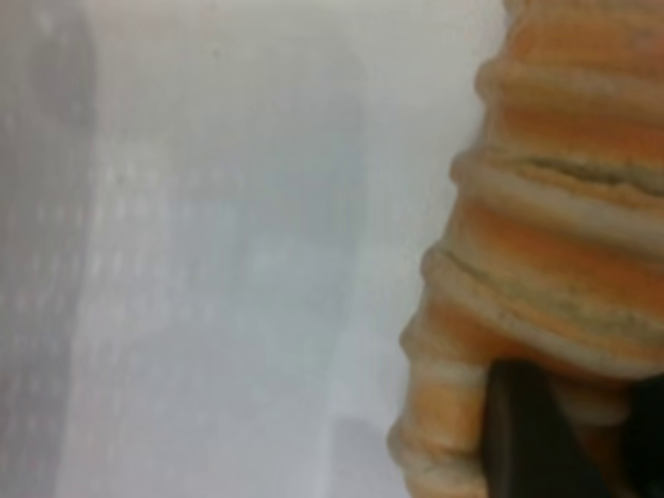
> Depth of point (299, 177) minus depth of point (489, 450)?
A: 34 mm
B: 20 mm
A
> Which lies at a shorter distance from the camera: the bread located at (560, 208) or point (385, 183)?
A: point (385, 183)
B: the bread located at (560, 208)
B
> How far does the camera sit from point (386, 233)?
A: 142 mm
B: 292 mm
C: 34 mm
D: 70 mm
A
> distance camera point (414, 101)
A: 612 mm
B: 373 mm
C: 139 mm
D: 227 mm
C
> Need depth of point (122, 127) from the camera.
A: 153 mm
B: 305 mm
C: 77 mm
A
